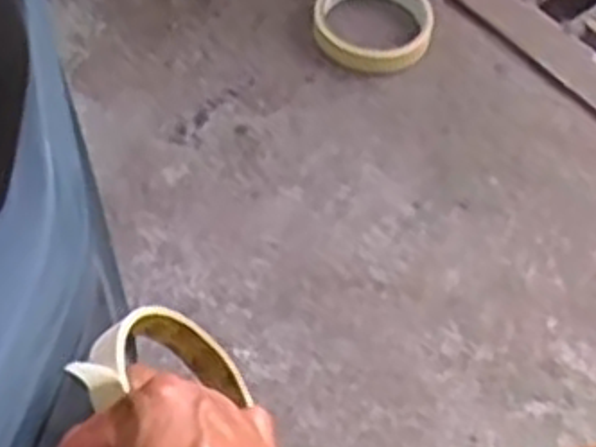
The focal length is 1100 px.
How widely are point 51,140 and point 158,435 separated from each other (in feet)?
0.46

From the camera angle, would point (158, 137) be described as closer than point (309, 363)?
No

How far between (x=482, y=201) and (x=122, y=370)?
39.6cm

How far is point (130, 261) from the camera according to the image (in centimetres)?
72.9

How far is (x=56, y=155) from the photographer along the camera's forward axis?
46.0 cm

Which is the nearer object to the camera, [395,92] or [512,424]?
[512,424]

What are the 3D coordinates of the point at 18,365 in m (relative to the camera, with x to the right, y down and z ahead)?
(-0.112, 0.057, 0.441)

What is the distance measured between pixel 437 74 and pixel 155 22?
8.64 inches

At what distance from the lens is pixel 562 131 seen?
821mm

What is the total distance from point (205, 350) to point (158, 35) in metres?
0.40

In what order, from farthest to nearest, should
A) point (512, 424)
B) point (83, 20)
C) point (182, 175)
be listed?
point (83, 20) > point (182, 175) > point (512, 424)

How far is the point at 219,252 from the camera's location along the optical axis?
740 mm

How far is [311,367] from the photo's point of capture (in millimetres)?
695

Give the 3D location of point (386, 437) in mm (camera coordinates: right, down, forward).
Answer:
(55, 132, 671)

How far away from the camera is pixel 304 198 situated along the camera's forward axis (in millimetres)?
769

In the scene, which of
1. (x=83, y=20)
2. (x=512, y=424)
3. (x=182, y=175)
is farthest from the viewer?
(x=83, y=20)

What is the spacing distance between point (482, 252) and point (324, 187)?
119 mm

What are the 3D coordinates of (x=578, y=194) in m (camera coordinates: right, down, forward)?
(0.200, -0.020, 0.782)

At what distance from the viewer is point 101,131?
0.79m

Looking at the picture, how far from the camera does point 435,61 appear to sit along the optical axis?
0.85 m

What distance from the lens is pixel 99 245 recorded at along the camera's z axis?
503mm

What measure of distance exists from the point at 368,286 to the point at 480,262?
0.262ft
